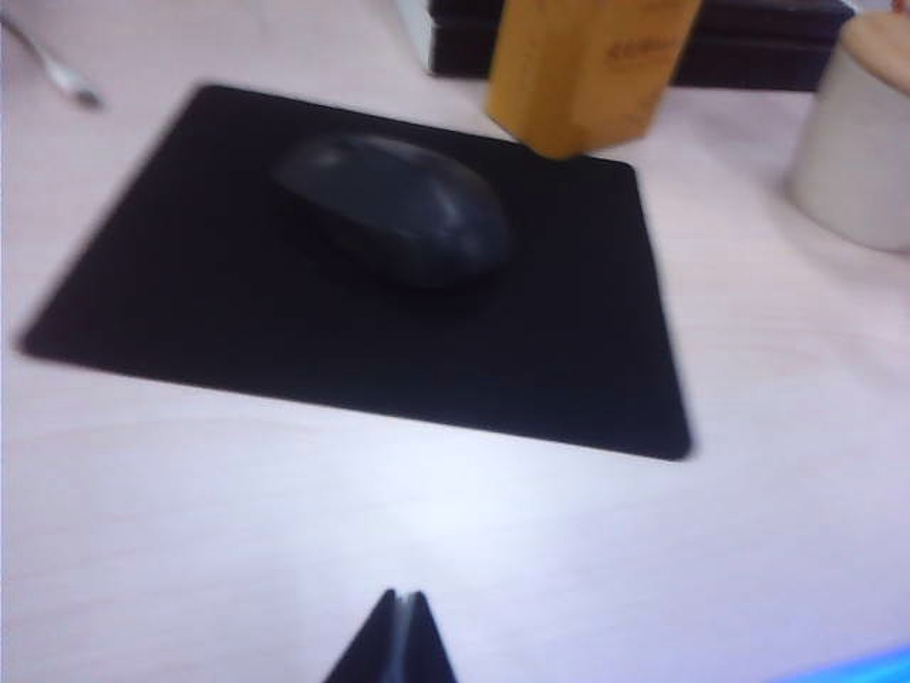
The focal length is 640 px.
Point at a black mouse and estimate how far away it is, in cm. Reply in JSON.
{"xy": [400, 207], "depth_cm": 23.0}
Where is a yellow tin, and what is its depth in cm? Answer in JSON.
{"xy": [590, 73], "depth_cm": 30.0}
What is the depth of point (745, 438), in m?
0.227
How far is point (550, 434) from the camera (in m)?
0.213
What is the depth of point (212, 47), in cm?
34.5
